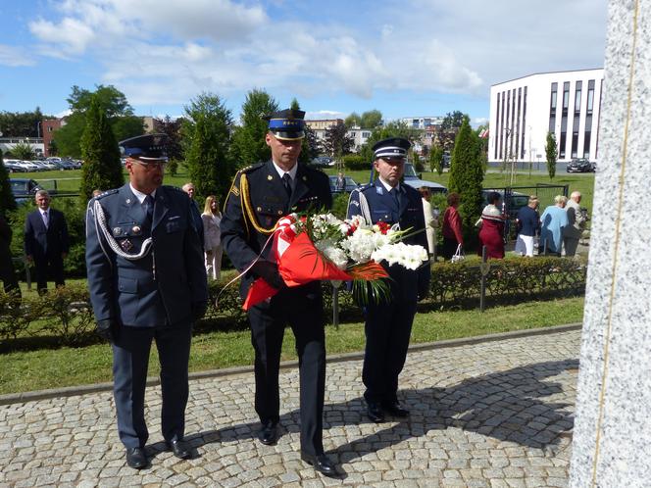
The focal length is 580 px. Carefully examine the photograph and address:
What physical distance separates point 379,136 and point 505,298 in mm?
33894

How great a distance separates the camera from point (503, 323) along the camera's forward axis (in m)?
7.66

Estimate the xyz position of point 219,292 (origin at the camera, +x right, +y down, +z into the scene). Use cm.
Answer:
(-134, 61, 731)

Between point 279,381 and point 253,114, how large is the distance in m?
16.1

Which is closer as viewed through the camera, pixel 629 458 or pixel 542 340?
pixel 629 458

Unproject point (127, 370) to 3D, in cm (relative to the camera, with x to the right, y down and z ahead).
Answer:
(-136, 87, 398)

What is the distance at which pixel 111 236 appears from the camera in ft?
12.5

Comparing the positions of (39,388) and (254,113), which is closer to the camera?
(39,388)

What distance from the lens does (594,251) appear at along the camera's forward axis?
203 centimetres

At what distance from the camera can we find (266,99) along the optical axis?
21812 millimetres

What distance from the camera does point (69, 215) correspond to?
40.5 ft

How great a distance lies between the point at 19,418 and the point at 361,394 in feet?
9.50

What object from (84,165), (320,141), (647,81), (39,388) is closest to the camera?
(647,81)

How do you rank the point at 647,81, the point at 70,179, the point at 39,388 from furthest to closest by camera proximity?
the point at 70,179, the point at 39,388, the point at 647,81

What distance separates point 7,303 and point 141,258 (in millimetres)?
3643

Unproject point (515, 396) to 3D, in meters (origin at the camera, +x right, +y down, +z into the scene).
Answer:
(1.71, 1.37, 5.21)

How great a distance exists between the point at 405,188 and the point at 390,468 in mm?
2177

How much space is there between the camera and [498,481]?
3789 mm

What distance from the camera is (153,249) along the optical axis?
3.88m

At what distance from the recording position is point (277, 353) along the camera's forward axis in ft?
14.0

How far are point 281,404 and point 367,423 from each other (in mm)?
813

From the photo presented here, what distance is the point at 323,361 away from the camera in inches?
157

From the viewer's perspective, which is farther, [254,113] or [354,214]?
[254,113]
